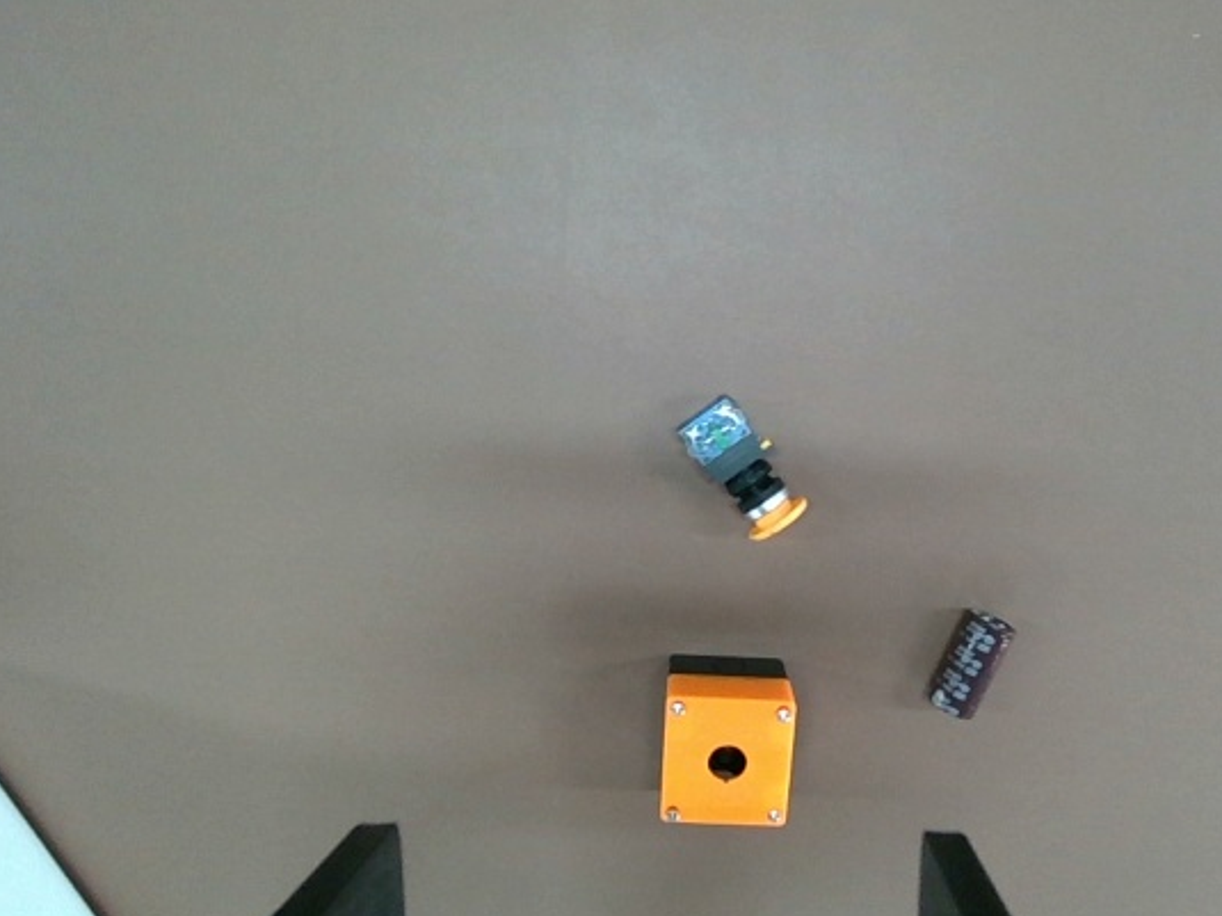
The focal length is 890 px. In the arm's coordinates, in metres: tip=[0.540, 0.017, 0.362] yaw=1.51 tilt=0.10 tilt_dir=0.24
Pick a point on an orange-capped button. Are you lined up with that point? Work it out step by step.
Orange-capped button: at (745, 471)
Where the gripper would land: (682, 500)
Error right in the image ~ 0.036 m
Error up in the image ~ 0.020 m
Image right, in the arm's axes = (cos(yaw), sin(yaw)) = (cos(1.51), sin(1.51)) = (0.061, 0.998)
Image up, in the arm's axes = (-sin(yaw), cos(yaw)) = (-0.998, 0.061)
Move = error right * image right + error up * image up = 0.036 * (0.061, 0.998) + 0.020 * (-0.998, 0.061) = (-0.018, 0.037) m
Goal = tip + move = (0.540, 0.017) + (-0.018, 0.037) = (0.522, 0.054) m
Distance to move = sqrt((-0.018)**2 + 0.037**2) = 0.041 m
Lined up (within 0.02 m)? 0.041 >= 0.02, so no
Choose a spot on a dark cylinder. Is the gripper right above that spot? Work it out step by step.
Dark cylinder: at (974, 663)
Where the gripper would land: (682, 500)
Error right in the image ~ 0.171 m
Error up in the image ~ -0.099 m
Image right, in the arm's axes = (cos(yaw), sin(yaw)) = (cos(1.51), sin(1.51)) = (0.061, 0.998)
Image up, in the arm's axes = (-sin(yaw), cos(yaw)) = (-0.998, 0.061)
Move = error right * image right + error up * image up = 0.171 * (0.061, 0.998) + (-0.099) * (-0.998, 0.061) = (0.109, 0.165) m
Goal = tip + move = (0.540, 0.017) + (0.109, 0.165) = (0.649, 0.182) m
Distance to move = sqrt(0.109**2 + 0.165**2) = 0.198 m
Lined up (within 0.02 m)? 0.198 >= 0.02, so no
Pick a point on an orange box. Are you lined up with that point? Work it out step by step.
Orange box: at (727, 738)
Where the gripper would land: (682, 500)
Error right in the image ~ 0.022 m
Error up in the image ~ -0.126 m
Image right, in the arm's axes = (cos(yaw), sin(yaw)) = (cos(1.51), sin(1.51)) = (0.061, 0.998)
Image up, in the arm's axes = (-sin(yaw), cos(yaw)) = (-0.998, 0.061)
Move = error right * image right + error up * image up = 0.022 * (0.061, 0.998) + (-0.126) * (-0.998, 0.061) = (0.127, 0.014) m
Goal = tip + move = (0.540, 0.017) + (0.127, 0.014) = (0.667, 0.031) m
Distance to move = sqrt(0.127**2 + 0.014**2) = 0.128 m
Lined up (within 0.02 m)? 0.128 >= 0.02, so no
